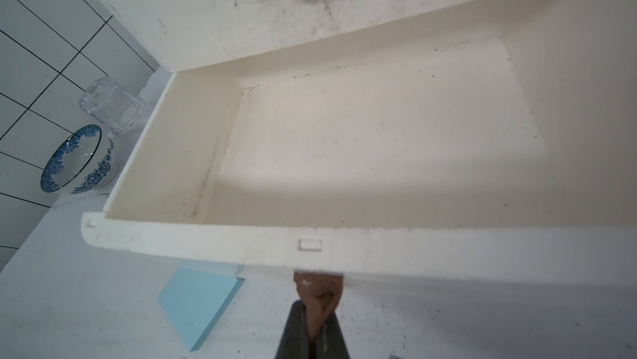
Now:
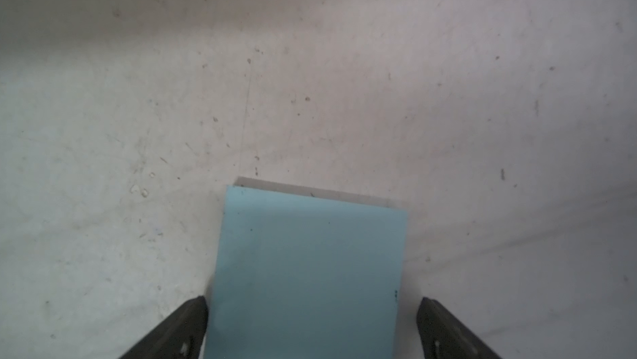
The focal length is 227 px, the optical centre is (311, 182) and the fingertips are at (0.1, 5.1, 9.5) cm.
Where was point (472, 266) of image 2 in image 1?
out of view
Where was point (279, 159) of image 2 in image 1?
[418, 343]
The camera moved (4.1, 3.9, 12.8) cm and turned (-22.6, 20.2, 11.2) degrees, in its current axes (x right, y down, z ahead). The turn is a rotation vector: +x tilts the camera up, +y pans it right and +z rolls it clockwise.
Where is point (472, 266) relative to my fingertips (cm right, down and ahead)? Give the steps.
In image 1: out of view, so can't triangulate
Estimated depth ~ 9.8 cm
Right of the camera ~ 7.0 cm
Down from the camera ~ 3.4 cm
Offset = (right, down, depth) - fingertips = (7.0, 3.4, 9.8) - (0.1, 5.1, 9.5) = (6.9, -1.7, 0.3) cm
Would closing now pinch that exact spot? no
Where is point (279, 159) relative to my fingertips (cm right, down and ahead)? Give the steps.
In image 1: (418, 343)
Lens distortion: small
Without the rotation = (418, 343) rotated by (22.6, -20.2, -11.2) degrees = (337, 214)
Shift in x = 337 - 279 = 58 px
Pixels from centre = 337 - 311 = 26 px
Depth = (focal length * move right - pixels from centre * move ahead) / shift = (227 * 4.1 - 26 * 12.8) / 58 = (930.7 - 332.8) / 58 = 597.9 / 58 = 10.3 cm
Right of the camera = (x - centre x) * depth / focal length = (279 - 311) * 10.3 / 227 = -1.5 cm
Down from the camera = (y - centre y) * depth / focal length = (159 - 182) * 10.3 / 227 = -1.0 cm
Offset = (right, down, depth) - fingertips = (-1.5, -1.0, 10.3) - (0.1, 5.1, 9.5) = (-1.6, -6.1, 0.8) cm
Would closing now pinch that exact spot? no
